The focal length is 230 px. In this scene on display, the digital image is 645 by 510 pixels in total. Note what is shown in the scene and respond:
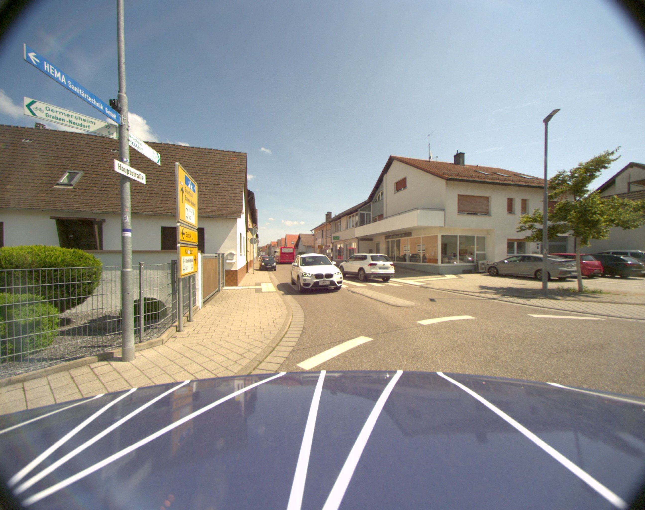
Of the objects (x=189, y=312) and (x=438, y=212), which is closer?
(x=189, y=312)

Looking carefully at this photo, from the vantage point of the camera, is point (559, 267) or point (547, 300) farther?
point (559, 267)

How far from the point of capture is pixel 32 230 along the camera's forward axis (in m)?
9.10

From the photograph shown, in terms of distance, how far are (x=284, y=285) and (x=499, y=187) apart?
684 inches

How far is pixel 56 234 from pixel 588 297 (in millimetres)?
20634

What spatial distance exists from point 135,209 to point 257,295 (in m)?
6.76

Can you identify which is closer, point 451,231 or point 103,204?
point 103,204

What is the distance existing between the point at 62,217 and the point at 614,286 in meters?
25.1

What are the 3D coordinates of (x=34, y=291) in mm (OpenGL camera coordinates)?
(-5004, -596, -3917)

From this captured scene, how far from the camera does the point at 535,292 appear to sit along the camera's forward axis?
9.27 meters

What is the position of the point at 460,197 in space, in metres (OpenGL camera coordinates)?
(9.93, 4.36, -16.42)

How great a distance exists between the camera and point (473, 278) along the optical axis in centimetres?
1442

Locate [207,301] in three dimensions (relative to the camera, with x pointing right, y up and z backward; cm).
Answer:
(-418, -159, -818)

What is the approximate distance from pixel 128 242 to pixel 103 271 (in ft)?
17.8

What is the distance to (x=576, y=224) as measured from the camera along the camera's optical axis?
8087mm

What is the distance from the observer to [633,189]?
2180cm

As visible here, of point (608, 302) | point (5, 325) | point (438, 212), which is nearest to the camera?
point (5, 325)

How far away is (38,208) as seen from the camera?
9.10m

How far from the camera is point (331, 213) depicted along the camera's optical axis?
142 ft

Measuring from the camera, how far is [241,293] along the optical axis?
10.1 metres

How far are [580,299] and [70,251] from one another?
64.4 feet

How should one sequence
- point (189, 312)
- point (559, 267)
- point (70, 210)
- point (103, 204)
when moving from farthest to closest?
point (559, 267) > point (103, 204) > point (70, 210) > point (189, 312)

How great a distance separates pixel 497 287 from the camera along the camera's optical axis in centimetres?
1085
